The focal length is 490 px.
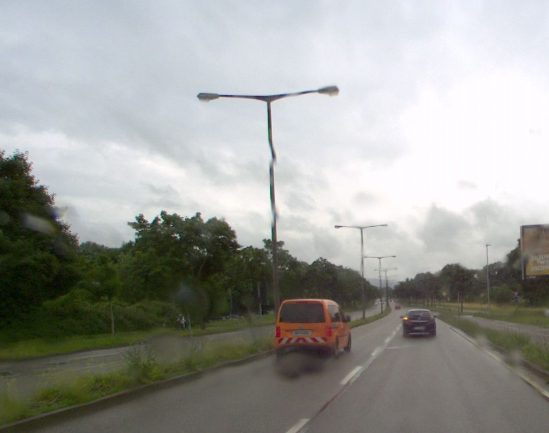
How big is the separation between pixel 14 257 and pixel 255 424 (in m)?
29.8

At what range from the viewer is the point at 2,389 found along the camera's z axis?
7.35 m

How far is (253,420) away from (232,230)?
40.5 m

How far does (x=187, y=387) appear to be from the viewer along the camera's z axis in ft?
31.9

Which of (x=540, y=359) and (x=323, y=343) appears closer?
(x=540, y=359)

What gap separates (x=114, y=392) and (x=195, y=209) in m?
36.8

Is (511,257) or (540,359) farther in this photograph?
(511,257)

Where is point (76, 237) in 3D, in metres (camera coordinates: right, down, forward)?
(-12.31, 1.76, 37.88)

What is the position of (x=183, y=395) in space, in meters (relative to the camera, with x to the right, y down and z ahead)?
(-1.53, 3.13, 9.03)

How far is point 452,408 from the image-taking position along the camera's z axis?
250 inches

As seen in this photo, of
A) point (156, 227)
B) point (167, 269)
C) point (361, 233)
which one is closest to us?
point (167, 269)

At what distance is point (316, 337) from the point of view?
12784 mm

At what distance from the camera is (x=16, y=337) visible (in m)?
34.1

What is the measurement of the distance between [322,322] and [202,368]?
10.2 ft

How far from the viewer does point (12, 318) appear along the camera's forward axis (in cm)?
3534

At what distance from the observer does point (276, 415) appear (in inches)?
267

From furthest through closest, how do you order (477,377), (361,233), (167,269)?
1. (361,233)
2. (167,269)
3. (477,377)

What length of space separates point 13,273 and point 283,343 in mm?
24266

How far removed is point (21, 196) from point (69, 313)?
9215 mm

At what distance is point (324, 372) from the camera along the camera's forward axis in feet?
35.4

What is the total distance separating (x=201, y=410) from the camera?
751 centimetres

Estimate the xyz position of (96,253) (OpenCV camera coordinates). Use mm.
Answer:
(-9917, 2426, 33348)

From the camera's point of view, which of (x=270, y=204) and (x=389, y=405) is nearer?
(x=389, y=405)
